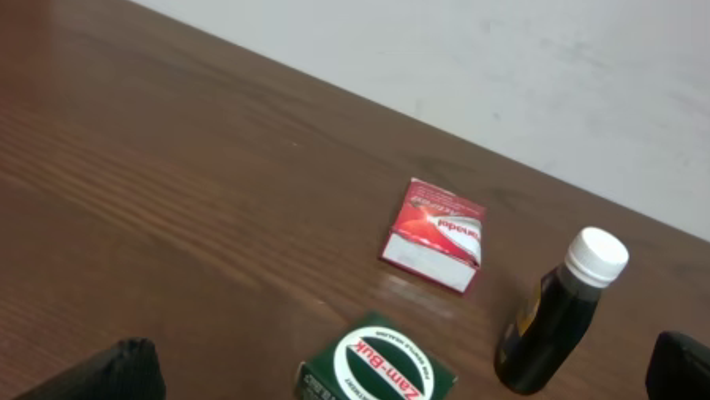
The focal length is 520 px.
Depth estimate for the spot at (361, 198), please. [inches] 17.4 inches
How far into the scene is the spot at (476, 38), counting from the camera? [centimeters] 53.5 centimeters
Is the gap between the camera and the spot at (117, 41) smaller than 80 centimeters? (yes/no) Yes
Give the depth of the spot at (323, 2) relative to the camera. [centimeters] 56.7 centimeters
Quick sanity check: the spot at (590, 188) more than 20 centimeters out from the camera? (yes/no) Yes
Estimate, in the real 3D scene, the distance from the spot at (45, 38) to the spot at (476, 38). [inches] 16.8 inches
